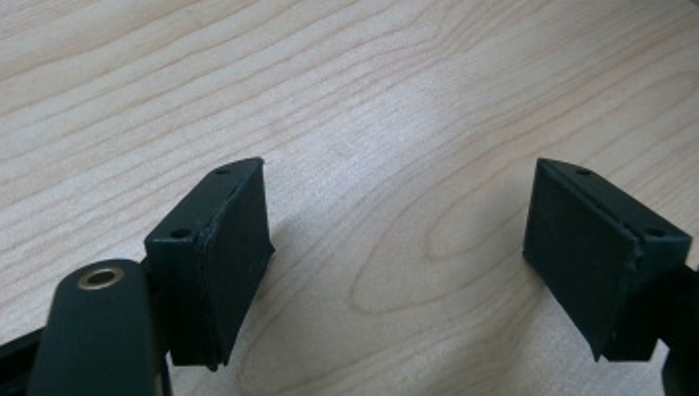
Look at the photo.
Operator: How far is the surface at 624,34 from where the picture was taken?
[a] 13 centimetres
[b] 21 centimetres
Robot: a
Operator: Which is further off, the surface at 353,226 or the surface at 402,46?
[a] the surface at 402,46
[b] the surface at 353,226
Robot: a
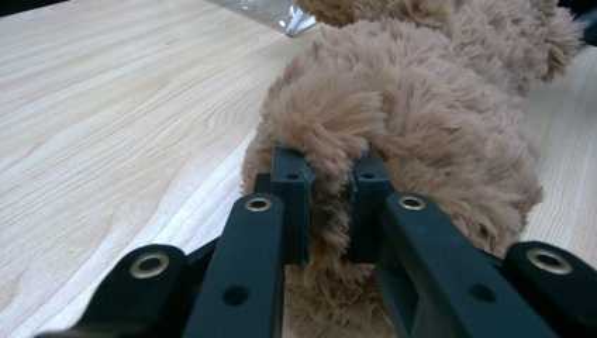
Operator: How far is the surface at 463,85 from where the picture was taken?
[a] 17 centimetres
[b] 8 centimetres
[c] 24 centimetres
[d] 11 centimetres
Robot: d
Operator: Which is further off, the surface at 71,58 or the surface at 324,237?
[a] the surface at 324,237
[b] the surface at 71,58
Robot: b
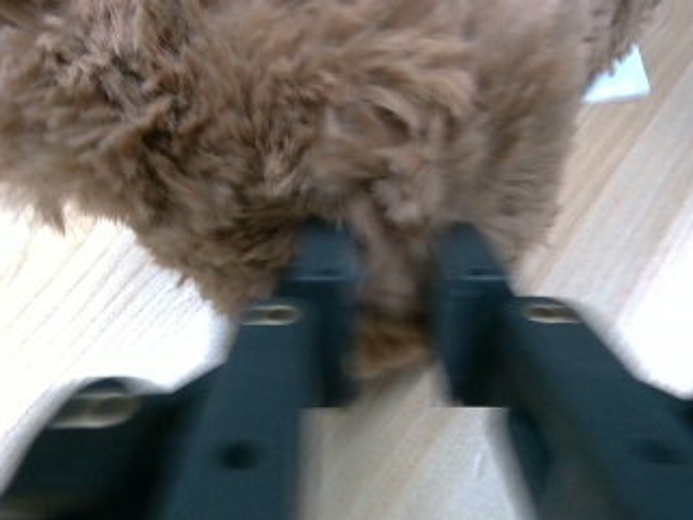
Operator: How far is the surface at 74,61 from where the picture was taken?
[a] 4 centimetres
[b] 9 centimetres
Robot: b
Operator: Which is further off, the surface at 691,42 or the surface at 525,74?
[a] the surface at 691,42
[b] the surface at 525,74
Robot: a
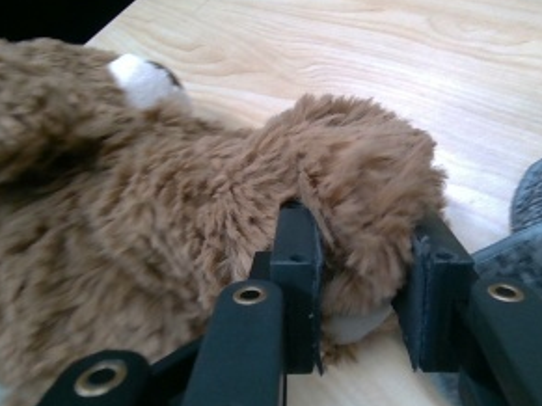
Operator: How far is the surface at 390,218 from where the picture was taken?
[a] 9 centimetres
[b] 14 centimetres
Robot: a
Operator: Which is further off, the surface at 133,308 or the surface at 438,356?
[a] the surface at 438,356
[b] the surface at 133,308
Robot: b
